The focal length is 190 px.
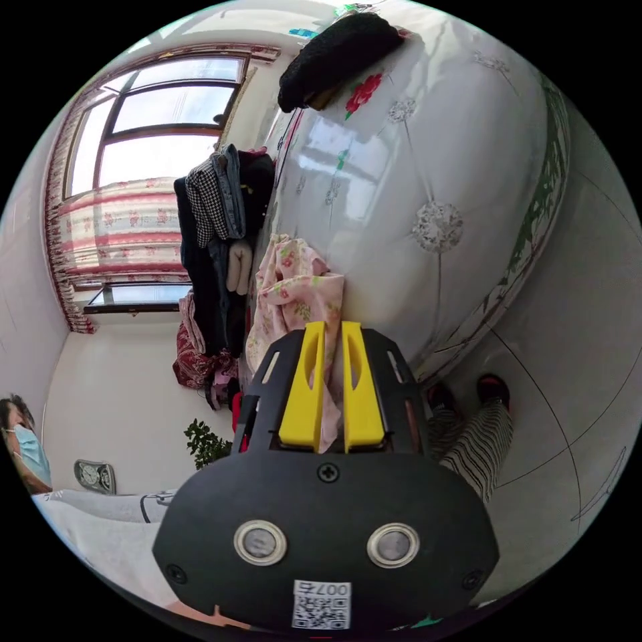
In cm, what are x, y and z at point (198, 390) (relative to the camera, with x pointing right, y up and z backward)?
(-120.2, -60.3, -153.0)

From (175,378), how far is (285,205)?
6.464 feet

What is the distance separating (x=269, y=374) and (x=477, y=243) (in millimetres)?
145

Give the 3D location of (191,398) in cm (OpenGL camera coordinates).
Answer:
(-124.1, -66.4, -144.7)

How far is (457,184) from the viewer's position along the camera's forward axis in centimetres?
7.8

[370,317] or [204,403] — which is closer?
[370,317]

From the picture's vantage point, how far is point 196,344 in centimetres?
90.6

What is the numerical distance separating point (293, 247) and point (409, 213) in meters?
0.172

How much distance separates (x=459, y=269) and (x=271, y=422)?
0.451 ft

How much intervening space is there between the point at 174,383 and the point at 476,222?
2165 millimetres

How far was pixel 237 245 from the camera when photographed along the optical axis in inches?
25.50

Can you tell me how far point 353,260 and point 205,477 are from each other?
0.168 meters

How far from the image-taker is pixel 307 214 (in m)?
0.246

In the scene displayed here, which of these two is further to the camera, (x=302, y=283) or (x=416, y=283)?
(x=302, y=283)

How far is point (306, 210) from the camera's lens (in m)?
0.249

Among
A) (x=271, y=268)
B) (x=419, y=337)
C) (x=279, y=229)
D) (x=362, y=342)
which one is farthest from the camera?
(x=279, y=229)

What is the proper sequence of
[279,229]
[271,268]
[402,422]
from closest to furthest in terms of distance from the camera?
1. [402,422]
2. [271,268]
3. [279,229]

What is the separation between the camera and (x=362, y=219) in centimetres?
14.3

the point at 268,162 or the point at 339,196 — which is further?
the point at 268,162

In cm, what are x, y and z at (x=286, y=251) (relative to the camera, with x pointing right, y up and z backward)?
(-5.1, 10.5, -24.5)

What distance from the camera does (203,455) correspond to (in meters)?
0.911

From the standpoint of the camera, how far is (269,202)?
51.4cm

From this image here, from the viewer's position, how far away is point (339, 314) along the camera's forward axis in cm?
17.2
